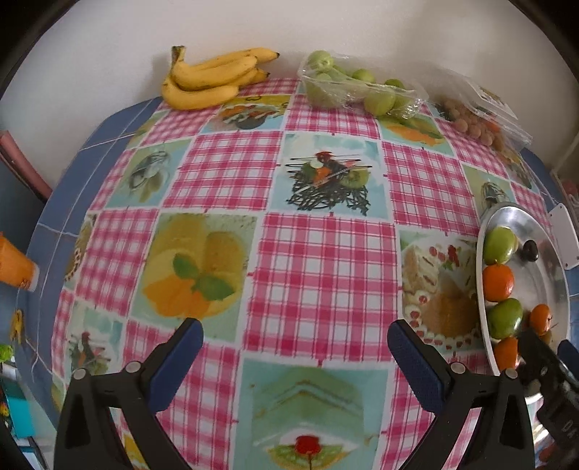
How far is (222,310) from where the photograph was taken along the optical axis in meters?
0.17

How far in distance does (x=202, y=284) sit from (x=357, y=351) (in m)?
0.14

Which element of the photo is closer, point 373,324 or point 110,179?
point 373,324

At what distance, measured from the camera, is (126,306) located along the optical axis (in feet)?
0.58

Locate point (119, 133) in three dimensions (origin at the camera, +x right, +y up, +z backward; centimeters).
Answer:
(-37.6, 26.1, -31.7)

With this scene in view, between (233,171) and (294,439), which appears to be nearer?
(294,439)

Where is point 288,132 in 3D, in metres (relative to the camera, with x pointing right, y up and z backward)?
(-0.006, 0.155, -0.254)

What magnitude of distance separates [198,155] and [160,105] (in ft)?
0.92

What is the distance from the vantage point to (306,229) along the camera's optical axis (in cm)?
20.1

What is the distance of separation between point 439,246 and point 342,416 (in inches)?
7.09

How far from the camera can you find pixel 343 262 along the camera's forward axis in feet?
0.61

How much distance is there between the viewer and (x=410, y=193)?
0.21 meters

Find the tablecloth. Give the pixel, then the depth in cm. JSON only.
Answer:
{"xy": [325, 260], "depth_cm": 18.9}

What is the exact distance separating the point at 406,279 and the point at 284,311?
11.0cm

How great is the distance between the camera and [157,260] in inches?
7.68

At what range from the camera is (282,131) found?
256 millimetres

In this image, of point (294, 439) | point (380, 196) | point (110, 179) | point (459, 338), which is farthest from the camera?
point (110, 179)

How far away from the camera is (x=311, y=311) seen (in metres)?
0.17
